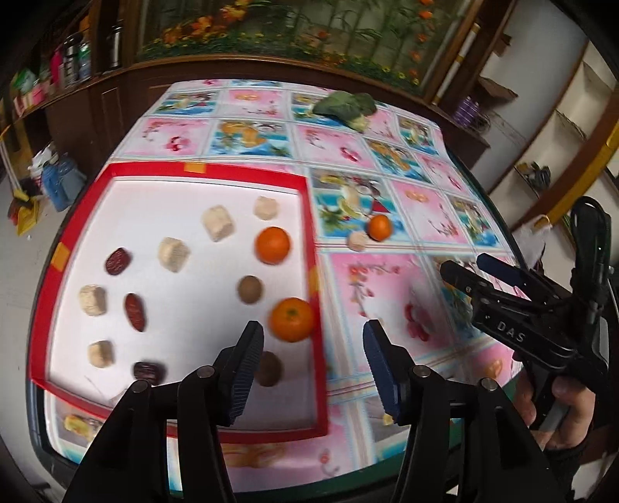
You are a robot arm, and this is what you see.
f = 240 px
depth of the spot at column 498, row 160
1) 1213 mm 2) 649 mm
1
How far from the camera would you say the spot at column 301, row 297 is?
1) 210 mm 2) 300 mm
1
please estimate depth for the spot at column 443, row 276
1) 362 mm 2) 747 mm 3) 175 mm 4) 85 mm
3
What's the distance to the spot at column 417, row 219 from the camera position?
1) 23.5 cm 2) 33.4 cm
2
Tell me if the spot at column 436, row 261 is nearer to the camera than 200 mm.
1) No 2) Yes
1
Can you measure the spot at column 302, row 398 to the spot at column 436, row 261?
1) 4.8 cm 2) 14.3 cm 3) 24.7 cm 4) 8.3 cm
3
